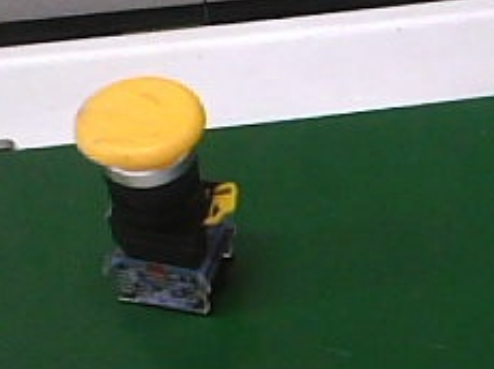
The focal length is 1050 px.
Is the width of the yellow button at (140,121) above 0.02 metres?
Yes.
